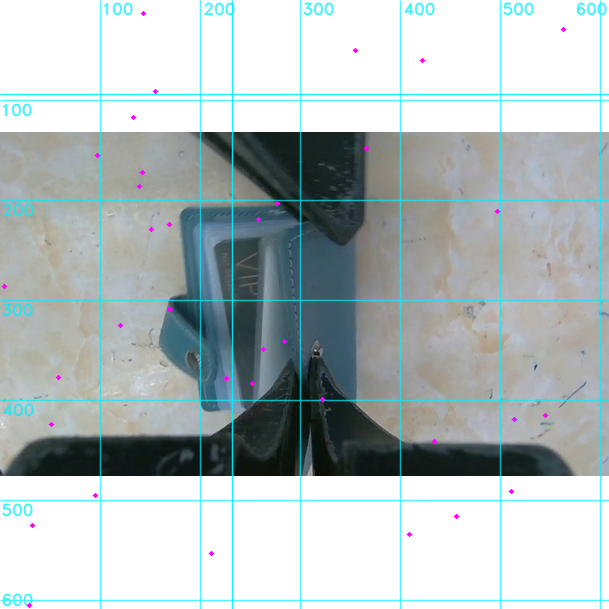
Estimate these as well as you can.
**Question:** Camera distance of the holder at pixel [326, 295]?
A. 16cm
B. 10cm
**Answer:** A. 16cm

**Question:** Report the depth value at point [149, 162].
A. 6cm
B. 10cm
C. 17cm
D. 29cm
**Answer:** C. 17cm

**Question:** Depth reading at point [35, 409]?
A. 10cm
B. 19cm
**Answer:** B. 19cm

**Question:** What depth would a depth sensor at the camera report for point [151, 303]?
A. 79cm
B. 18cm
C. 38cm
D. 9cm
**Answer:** B. 18cm

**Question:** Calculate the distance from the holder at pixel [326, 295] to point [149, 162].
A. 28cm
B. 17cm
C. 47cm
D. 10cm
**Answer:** D. 10cm

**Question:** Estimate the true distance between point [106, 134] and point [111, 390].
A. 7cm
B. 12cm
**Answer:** B. 12cm

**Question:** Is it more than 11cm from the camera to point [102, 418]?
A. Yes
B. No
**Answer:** A. Yes

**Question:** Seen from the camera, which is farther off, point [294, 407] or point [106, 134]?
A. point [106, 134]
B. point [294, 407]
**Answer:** A. point [106, 134]

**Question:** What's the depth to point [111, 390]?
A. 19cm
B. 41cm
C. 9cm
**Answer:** A. 19cm

